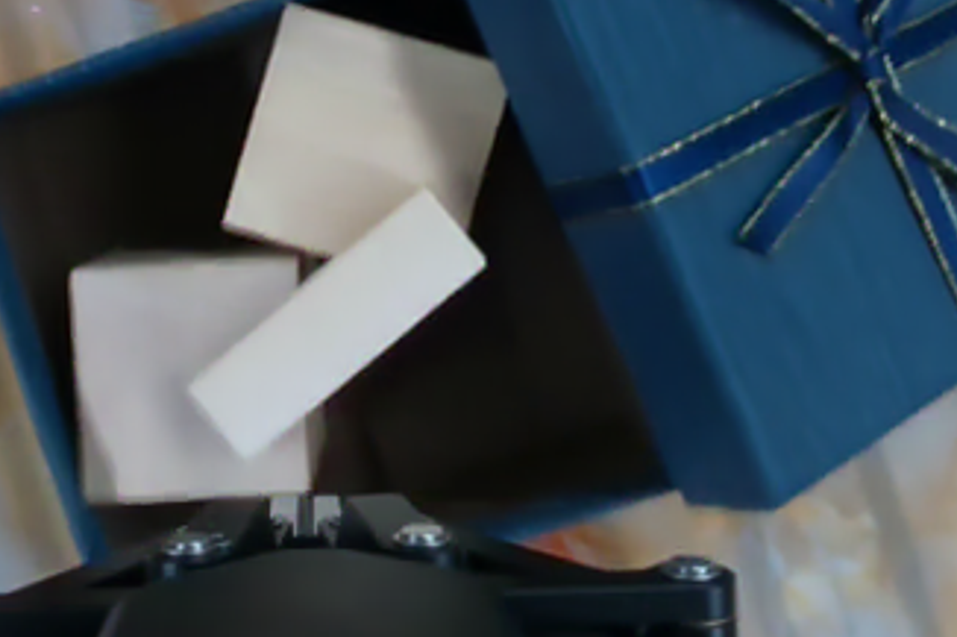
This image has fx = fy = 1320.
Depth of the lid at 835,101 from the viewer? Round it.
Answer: 0.32m
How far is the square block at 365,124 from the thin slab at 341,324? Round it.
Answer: 0.05m
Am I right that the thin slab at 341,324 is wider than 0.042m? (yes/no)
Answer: no
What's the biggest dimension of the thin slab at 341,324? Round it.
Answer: 0.08m
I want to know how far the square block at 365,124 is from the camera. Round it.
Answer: 0.33m
